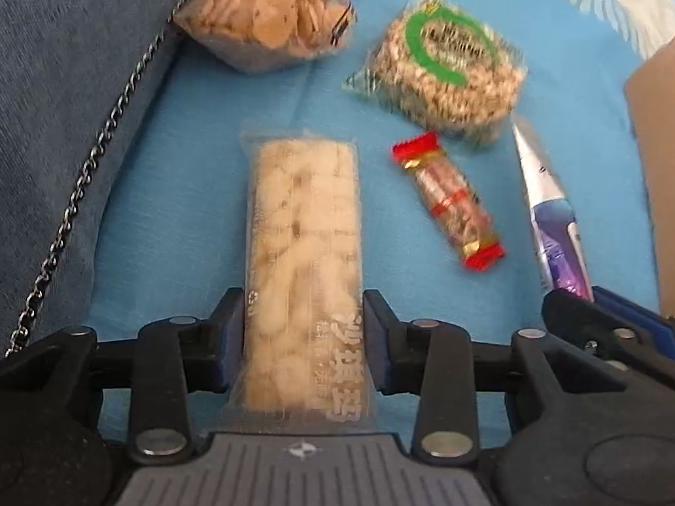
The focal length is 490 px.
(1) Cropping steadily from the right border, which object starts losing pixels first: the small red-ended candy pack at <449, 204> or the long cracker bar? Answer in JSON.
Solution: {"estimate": "the small red-ended candy pack"}
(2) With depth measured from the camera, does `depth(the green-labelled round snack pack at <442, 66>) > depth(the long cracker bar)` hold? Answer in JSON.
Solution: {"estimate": "yes"}
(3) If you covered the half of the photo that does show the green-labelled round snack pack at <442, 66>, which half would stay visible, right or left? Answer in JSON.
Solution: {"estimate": "left"}
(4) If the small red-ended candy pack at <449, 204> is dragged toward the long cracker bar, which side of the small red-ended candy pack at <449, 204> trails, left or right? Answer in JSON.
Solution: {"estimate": "right"}
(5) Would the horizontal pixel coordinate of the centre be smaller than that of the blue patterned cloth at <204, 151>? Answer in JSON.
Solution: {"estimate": "no"}
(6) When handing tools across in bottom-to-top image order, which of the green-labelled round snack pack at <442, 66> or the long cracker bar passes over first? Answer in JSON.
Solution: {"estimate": "the long cracker bar"}
